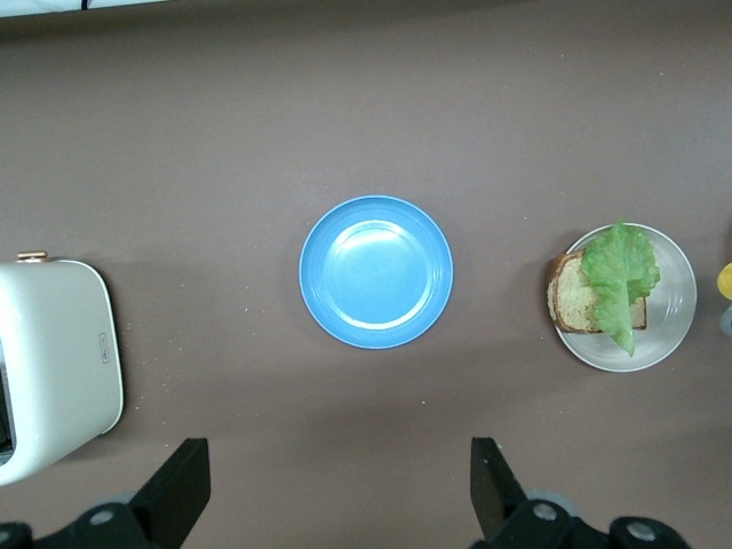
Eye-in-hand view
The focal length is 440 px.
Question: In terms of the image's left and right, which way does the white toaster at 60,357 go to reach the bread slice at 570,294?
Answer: right

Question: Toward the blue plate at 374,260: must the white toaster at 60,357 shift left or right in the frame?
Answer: right

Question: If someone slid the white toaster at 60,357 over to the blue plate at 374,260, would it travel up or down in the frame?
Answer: up

